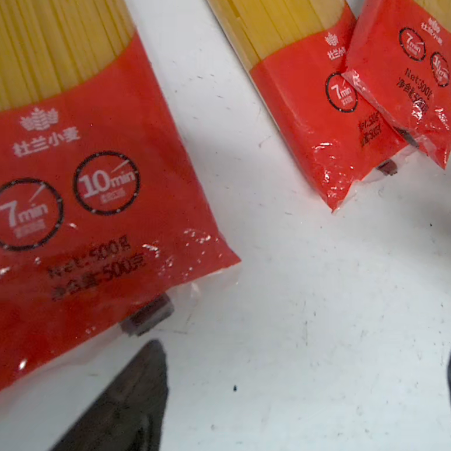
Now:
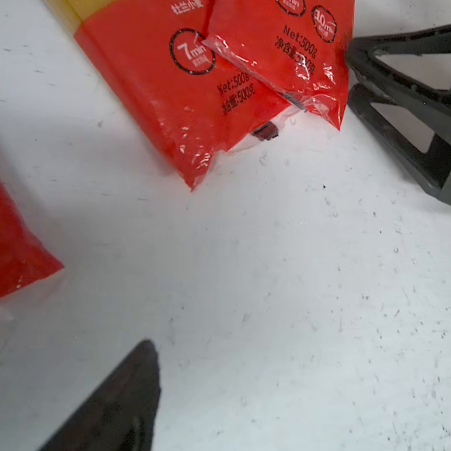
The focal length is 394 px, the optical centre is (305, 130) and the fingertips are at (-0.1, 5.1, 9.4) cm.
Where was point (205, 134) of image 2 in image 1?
[347, 164]
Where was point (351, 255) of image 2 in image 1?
out of view
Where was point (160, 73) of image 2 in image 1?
[315, 108]
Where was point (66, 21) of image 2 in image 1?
[246, 58]
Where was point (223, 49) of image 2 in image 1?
[361, 89]
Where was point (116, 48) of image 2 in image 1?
[283, 83]
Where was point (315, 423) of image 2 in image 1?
[417, 447]
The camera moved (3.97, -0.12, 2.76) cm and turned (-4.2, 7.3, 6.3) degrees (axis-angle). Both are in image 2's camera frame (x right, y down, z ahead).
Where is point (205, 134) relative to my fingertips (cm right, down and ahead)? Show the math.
In image 1: (347, 164)
Lens distortion: small
With the camera's turn undone = (347, 164) rotated by (4.2, -7.3, -6.3) degrees = (299, 133)
Parallax in x = 299 − 205 = 94 px
Pixels from centre = 299 − 305 = -6 px
Depth = (focal length × move right − pixels from centre × move ahead) / parallax = (394 × 3.97 − (-6) × 2.76) / 94 = (1564.18 − (-16.56)) / 94 = 1580.74 / 94 = 16.8 cm
Right of the camera = (x − centre x) × depth / focal length = (205 − 305) × 16.8 / 394 = -4.3 cm
Down from the camera = (y − centre y) × depth / focal length = (134 − 130) × 16.8 / 394 = 0.2 cm
Offset = (right, down, depth) − fingertips = (-4.3, 0.2, 16.8) − (-0.1, 5.1, 9.4) = (-4.2, -4.9, 7.4) cm
If I closed now, would that point be between the fingertips? no
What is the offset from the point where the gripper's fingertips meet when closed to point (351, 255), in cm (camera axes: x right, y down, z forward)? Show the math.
In image 1: out of view, so can't triangulate
Depth ≈ 22.3 cm
Right of the camera ≈ 2.6 cm
Down from the camera ≈ 6.6 cm
Offset = (right, down, depth) − fingertips = (2.6, 6.6, 22.3) − (-0.1, 5.1, 9.4) = (2.7, 1.5, 12.9) cm
If I closed now, would that point be between the fingertips? no
